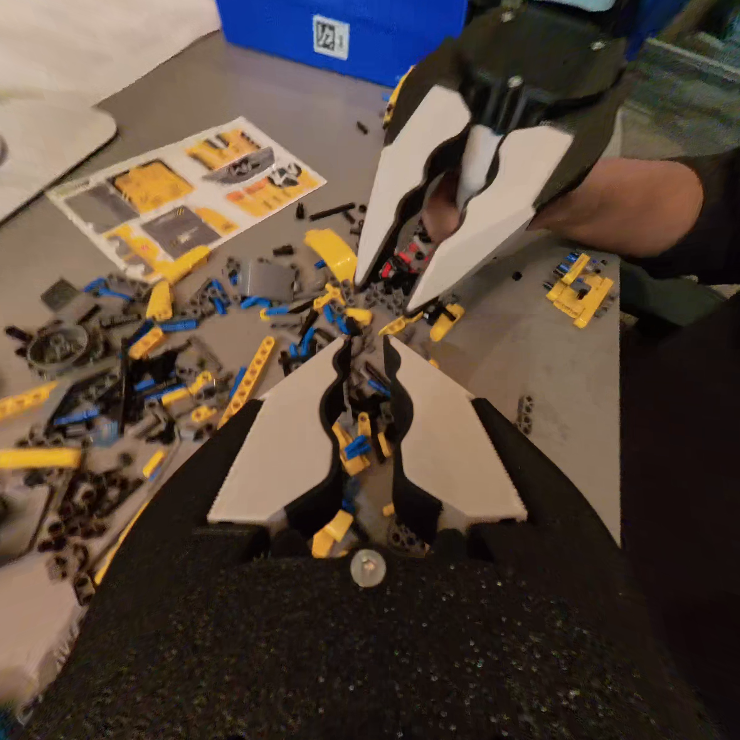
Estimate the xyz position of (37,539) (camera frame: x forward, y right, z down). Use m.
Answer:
(0.159, -0.170, 0.087)

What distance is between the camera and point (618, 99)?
0.135 metres

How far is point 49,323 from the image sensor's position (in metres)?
0.202

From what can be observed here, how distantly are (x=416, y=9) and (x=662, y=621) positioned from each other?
58.8cm

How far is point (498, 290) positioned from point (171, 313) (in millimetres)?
257

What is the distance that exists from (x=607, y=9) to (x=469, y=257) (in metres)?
0.132

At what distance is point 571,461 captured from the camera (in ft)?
0.707

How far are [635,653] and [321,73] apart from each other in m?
0.541

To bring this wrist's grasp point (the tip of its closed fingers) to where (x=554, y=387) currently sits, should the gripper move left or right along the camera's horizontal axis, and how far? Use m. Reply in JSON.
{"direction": "right", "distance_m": 0.142}

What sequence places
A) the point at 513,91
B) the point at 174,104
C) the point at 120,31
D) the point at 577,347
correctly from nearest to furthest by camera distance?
1. the point at 513,91
2. the point at 577,347
3. the point at 174,104
4. the point at 120,31

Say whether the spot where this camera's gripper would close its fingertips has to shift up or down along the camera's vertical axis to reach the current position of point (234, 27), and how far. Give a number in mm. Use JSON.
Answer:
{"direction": "up", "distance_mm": 391}

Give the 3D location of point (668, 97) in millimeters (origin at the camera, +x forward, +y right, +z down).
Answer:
(2304, 2215, -2023)

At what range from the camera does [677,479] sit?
230mm

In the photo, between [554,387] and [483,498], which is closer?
[483,498]

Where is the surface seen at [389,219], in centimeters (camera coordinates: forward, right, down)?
(12.9, 0.8, -6.3)

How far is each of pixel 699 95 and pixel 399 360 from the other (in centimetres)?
400.0

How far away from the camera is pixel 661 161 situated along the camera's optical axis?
0.275 metres

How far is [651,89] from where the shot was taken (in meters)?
2.329

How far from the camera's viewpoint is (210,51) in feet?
1.219

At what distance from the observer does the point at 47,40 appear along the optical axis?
33.3 cm

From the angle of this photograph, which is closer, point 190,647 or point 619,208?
point 190,647

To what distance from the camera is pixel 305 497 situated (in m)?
0.067

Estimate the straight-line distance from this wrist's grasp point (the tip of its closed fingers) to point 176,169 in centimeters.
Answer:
27.7

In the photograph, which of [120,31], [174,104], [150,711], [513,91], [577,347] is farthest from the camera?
[120,31]

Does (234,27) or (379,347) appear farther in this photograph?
(234,27)

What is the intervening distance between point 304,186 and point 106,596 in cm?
32.5

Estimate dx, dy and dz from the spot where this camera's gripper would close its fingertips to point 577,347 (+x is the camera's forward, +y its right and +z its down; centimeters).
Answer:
(10.6, 17.3, -0.4)
